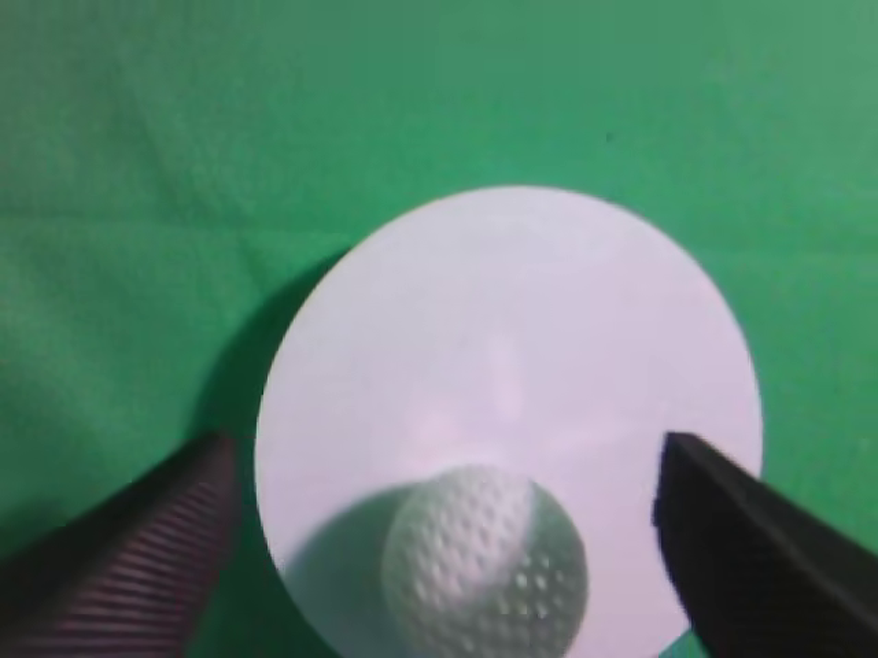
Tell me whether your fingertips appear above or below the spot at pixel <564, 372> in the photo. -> Below
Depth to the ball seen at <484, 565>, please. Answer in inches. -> 4.9
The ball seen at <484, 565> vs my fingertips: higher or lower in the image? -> Lower
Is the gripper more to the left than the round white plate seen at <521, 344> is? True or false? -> True
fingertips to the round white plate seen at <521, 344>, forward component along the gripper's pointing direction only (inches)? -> 2.1
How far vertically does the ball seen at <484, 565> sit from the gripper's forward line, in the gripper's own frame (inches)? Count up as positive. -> -0.6
